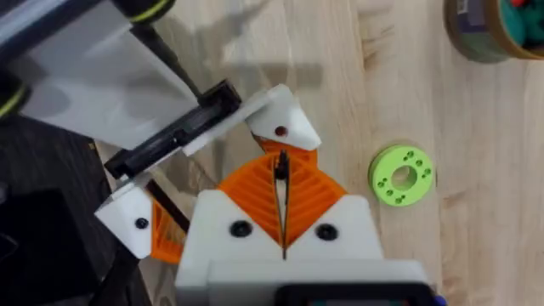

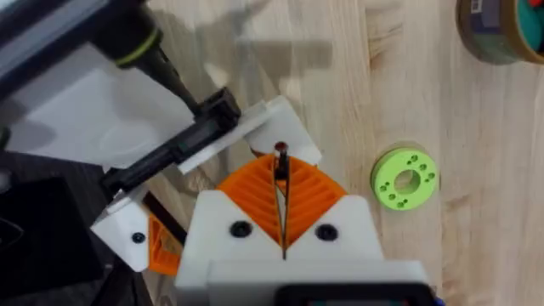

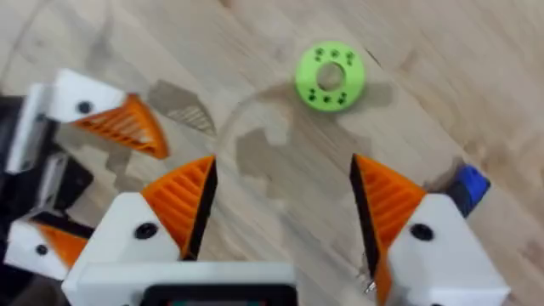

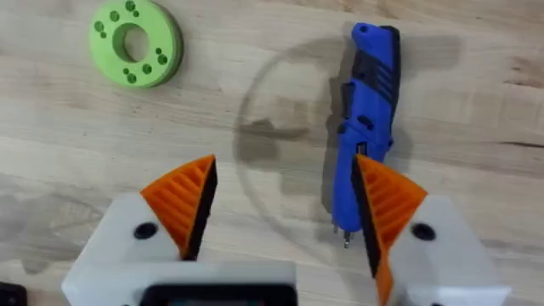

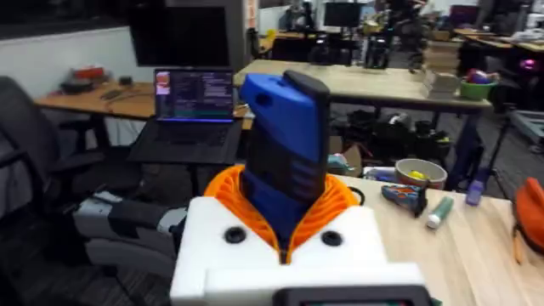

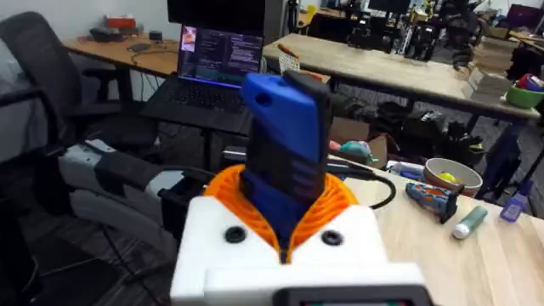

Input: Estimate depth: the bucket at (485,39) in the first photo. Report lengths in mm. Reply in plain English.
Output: 352 millimetres from the camera.
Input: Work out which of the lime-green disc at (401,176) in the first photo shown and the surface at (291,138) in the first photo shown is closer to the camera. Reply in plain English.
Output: That's the surface at (291,138) in the first photo shown.
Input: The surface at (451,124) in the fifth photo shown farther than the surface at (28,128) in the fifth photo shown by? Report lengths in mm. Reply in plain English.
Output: Depth difference is 2027 millimetres.
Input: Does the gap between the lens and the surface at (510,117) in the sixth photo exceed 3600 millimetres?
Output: no
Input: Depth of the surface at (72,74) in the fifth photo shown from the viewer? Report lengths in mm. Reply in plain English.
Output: That's 2114 millimetres.
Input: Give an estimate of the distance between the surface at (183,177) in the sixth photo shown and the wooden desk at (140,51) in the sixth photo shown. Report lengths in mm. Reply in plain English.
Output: Around 1685 millimetres, point to point.
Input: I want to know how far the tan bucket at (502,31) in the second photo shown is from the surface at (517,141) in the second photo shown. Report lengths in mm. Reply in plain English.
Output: It comes to 203 millimetres.
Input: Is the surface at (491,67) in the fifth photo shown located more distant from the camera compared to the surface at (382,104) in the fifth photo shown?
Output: yes
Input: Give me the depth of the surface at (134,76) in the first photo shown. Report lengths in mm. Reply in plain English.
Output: 150 millimetres or so.
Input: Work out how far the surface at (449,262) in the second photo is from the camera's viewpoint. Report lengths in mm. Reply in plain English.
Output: It's 495 millimetres away.
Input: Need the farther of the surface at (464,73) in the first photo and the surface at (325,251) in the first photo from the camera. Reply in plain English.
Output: The surface at (464,73) in the first photo.
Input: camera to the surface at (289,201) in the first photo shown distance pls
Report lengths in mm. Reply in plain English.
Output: The depth is 165 millimetres.
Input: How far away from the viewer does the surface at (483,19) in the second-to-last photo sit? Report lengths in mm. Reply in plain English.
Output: It's about 5801 millimetres away.
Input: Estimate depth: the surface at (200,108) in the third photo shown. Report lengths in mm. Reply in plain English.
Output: Its depth is about 419 millimetres.
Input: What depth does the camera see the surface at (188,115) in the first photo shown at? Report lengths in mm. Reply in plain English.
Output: The depth is 204 millimetres.
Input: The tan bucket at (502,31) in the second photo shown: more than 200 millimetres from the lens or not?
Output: yes
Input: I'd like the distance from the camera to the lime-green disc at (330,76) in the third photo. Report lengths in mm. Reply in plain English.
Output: The lime-green disc at (330,76) in the third photo sits about 408 millimetres away.
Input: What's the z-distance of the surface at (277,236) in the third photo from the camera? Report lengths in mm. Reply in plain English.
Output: It's roughly 450 millimetres from the lens.
